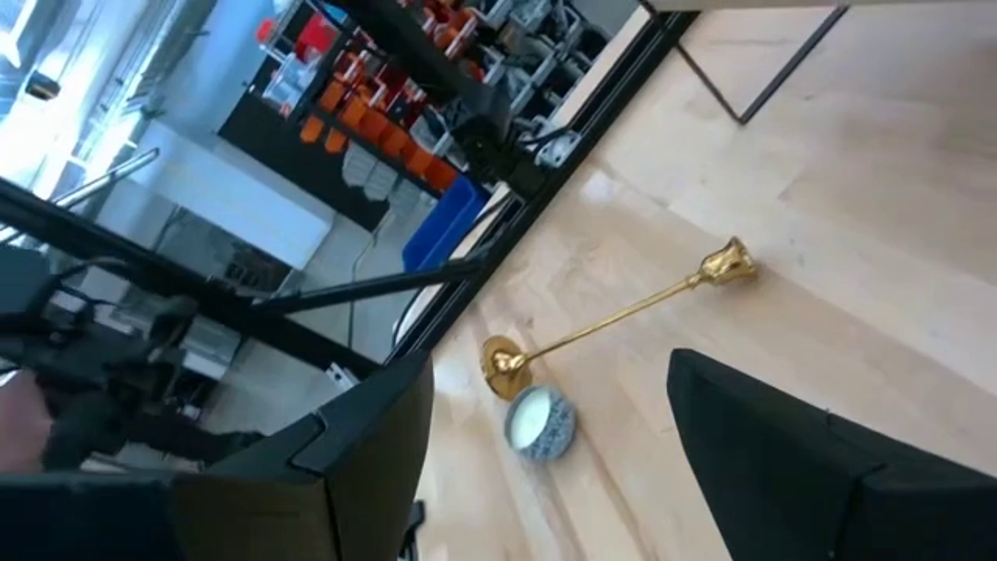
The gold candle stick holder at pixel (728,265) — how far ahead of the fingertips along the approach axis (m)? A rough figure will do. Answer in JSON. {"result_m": 0.24}
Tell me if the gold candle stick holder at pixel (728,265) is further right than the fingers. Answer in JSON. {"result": true}
